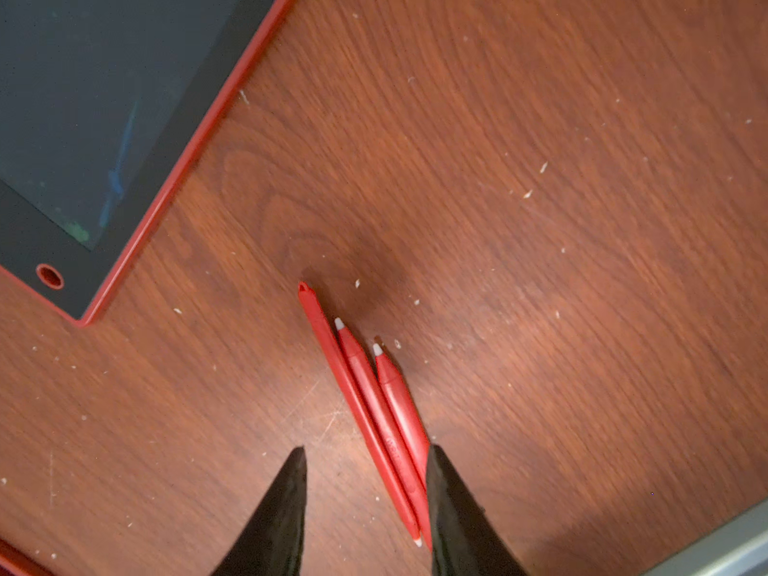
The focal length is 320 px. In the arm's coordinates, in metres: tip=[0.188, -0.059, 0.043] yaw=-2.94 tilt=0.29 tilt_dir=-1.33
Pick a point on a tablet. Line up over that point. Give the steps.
Tablet: pixel (48, 125)
Spot straight below the gripper: (376, 409)
Gap right in the image ≈ -0.118 m
Gap up in the image ≈ 0.097 m
Image right, in the arm's axes = (cos(yaw), sin(yaw)) = (cos(-2.94), sin(-2.94)) = (-0.980, -0.200)
Image up, in the arm's axes = (-sin(yaw), cos(yaw)) = (0.200, -0.980)
Move = gap right × image right + gap up × image up = -0.118 × (-0.980, -0.200) + 0.097 × (0.200, -0.980) = (0.135, -0.071) m
New position = tip + move = (0.188, -0.059) + (0.135, -0.071) = (0.323, -0.130) m
Distance to move = √(0.135² + (-0.071)²) = 0.153 m
Lined up before moving (within 0.02 m)? 0.153 ≥ 0.02, so no
